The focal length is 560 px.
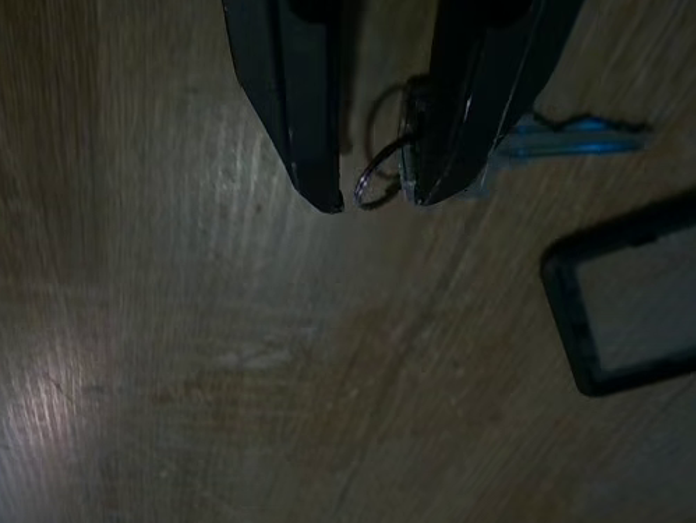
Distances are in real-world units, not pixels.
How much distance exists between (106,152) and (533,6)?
0.304 feet

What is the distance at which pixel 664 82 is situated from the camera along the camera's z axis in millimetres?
117

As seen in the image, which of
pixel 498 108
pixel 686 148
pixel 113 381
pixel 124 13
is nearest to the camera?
pixel 498 108

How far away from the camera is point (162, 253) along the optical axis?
0.137m

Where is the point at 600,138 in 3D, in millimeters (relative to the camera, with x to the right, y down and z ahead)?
(56, -27, 124)

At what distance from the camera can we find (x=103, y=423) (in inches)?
7.15

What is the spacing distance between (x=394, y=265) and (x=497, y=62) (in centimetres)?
7.9

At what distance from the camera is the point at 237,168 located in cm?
12.3

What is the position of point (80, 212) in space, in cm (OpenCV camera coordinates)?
(-6.3, -1.2, 12.9)

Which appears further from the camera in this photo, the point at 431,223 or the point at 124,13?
the point at 431,223

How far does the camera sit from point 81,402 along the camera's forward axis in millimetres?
174

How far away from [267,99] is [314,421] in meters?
0.132

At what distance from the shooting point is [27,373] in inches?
6.47

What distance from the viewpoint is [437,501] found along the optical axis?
223mm

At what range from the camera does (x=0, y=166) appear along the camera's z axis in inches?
4.73

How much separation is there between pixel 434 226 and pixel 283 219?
0.121 ft

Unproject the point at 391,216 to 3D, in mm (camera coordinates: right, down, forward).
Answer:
(10, -11, 134)

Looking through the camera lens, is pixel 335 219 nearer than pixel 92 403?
Yes

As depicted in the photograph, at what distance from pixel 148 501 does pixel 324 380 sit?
0.103 meters

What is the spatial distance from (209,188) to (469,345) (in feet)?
0.288

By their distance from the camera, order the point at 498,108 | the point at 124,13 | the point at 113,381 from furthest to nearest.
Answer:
the point at 113,381
the point at 124,13
the point at 498,108

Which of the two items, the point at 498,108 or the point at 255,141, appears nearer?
the point at 498,108

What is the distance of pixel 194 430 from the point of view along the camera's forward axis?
186mm
